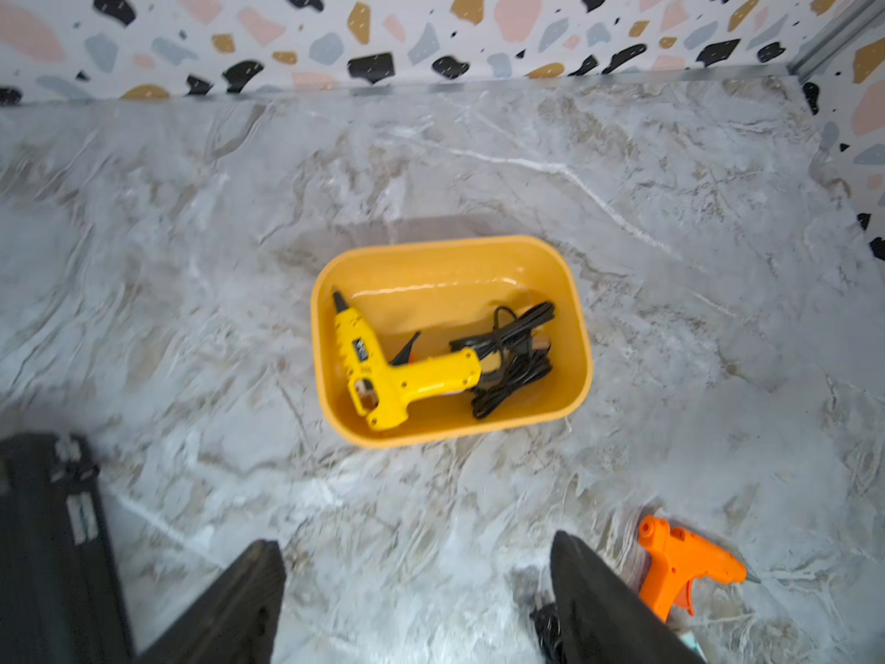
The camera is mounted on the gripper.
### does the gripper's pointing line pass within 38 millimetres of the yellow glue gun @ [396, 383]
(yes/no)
no

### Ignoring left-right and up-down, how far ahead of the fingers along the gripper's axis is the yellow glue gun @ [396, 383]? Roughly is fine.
210 millimetres

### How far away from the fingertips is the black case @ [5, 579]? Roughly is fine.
331 millimetres

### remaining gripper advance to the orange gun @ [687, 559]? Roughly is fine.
167 millimetres

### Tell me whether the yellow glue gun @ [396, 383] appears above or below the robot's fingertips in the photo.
above

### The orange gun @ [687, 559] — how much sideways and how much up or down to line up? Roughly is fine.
257 millimetres right; 241 millimetres down

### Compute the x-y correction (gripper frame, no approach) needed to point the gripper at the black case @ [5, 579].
277 millimetres left; 155 millimetres down

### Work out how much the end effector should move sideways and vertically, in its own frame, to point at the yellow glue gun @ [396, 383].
18 millimetres left; 85 millimetres down

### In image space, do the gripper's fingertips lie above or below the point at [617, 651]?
above

